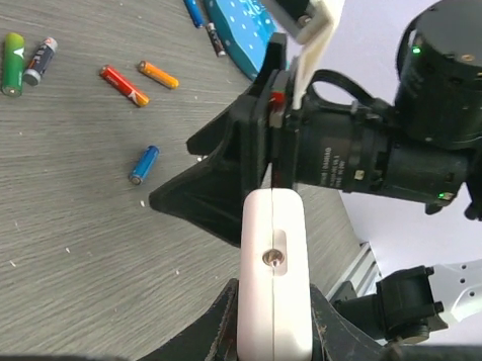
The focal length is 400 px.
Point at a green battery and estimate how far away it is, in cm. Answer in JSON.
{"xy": [14, 41], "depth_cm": 24.9}
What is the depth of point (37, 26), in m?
0.28
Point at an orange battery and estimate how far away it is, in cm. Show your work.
Location: (145, 67)
Opposite edges: (139, 64), (177, 86)
Size in the image = √((177 − 139)² + (86 − 64)²) = 44 px
Actual size ≈ 4.2 cm
Distance from the camera = focal length × actual size / size in the image = 400 × 4.2 / 44 = 38.2 cm
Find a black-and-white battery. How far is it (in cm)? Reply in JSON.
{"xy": [42, 59], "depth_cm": 26.3}
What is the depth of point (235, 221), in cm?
26.8
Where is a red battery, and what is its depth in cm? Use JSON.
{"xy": [109, 72], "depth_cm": 31.6}
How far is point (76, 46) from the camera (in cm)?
30.5
